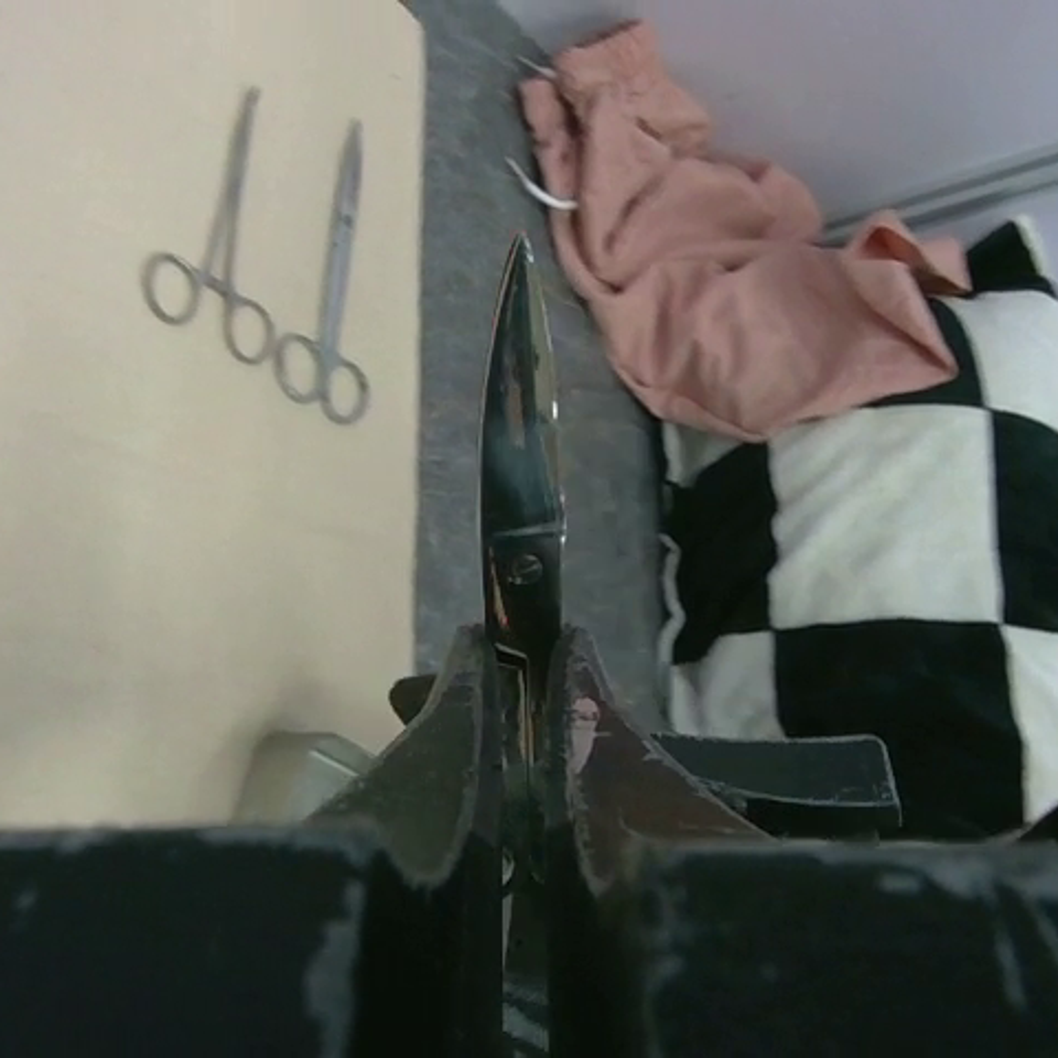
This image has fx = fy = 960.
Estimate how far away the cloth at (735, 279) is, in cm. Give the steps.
Real size ≈ 29.5 cm
Edge pixels: (534, 137), (897, 394)
Size in the image = √((897 - 534)² + (394 - 137)²) = 445 px
Depth = focal length × real size / size in the image = 960 × 29.5 / 445 = 63.6 cm
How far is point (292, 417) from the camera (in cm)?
41.8
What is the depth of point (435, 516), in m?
0.497
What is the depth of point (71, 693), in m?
0.318
